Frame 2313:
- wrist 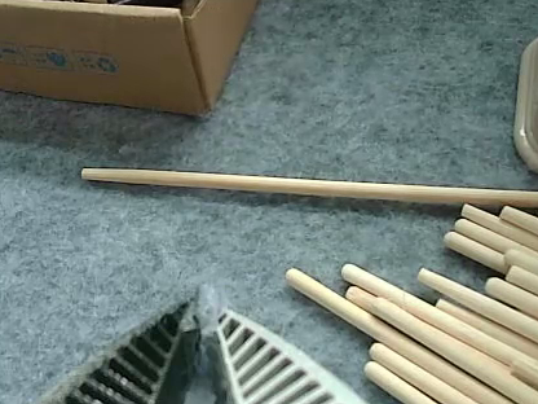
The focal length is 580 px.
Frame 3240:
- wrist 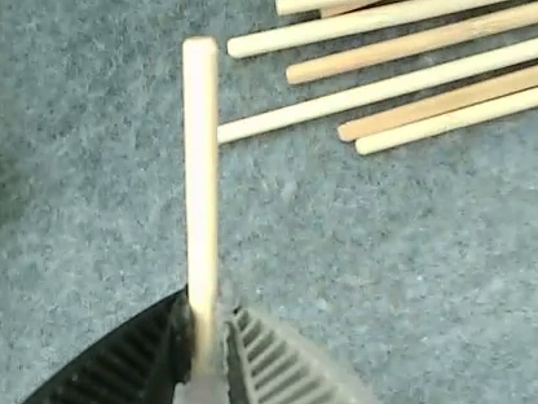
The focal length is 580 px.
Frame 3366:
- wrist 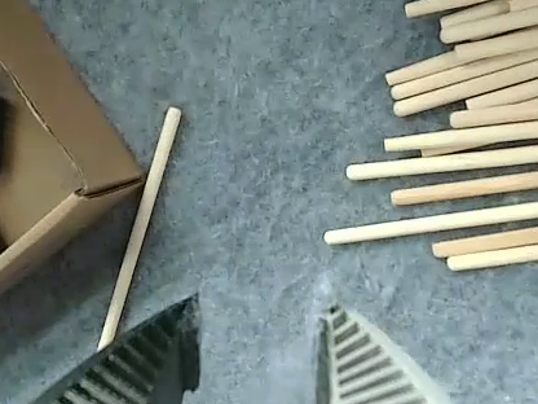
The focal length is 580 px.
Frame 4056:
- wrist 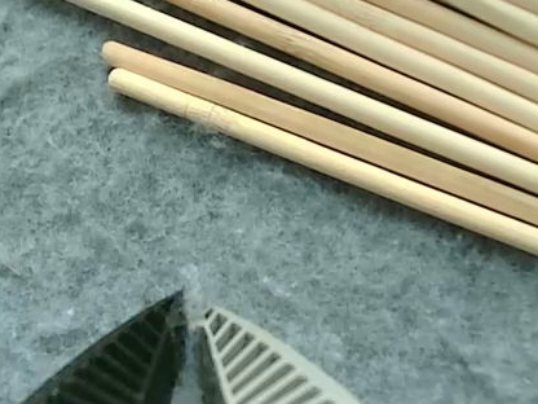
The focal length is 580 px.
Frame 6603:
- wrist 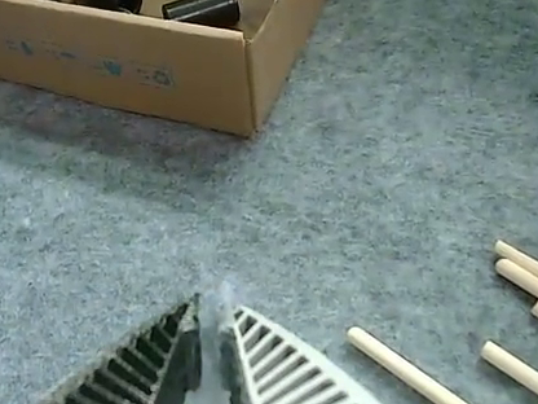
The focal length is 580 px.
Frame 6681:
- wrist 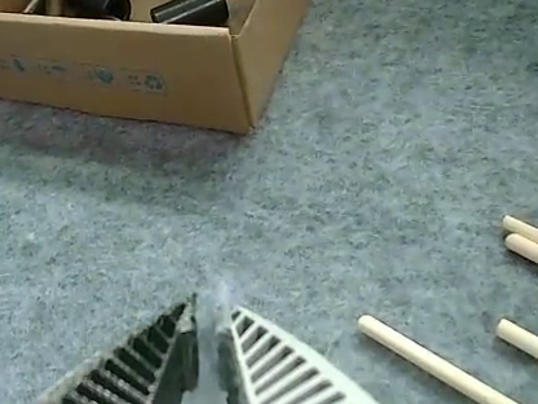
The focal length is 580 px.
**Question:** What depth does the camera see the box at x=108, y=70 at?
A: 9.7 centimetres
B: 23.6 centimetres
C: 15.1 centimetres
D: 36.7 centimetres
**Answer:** B

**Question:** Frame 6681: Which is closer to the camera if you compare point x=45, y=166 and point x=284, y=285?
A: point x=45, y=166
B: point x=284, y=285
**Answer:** B

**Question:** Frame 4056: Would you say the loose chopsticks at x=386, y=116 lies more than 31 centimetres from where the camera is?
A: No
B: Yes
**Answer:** A

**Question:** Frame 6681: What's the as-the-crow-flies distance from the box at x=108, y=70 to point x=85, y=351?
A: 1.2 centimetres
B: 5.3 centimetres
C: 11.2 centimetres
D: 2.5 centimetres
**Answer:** C

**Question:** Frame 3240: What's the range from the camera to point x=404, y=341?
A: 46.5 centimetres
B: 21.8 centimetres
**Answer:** B

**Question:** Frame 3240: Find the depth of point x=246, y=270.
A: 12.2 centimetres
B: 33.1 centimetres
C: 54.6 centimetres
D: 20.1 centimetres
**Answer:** D

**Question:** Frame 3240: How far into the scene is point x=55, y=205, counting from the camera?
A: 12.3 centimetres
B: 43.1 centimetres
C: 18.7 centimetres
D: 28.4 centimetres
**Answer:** C

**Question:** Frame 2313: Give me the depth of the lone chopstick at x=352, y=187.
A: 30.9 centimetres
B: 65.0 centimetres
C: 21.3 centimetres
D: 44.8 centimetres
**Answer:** C

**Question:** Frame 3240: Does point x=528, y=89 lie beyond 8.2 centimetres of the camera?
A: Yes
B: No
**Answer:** A

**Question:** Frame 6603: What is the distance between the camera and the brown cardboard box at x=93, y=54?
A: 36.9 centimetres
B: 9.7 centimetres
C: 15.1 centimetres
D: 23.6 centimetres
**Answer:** D

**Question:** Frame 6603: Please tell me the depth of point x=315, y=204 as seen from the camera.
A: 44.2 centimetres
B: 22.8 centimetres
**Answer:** B

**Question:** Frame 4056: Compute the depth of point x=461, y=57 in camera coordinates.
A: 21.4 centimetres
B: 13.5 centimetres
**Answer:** B

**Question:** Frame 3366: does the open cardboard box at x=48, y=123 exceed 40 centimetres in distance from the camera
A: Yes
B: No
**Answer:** B

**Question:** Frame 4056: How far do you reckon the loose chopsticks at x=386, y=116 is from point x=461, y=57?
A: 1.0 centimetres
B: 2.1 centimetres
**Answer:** B

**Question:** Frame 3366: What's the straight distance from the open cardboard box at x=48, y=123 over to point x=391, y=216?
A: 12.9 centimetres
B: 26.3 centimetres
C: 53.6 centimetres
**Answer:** A

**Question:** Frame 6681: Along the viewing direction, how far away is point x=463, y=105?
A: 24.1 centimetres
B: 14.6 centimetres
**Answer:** A

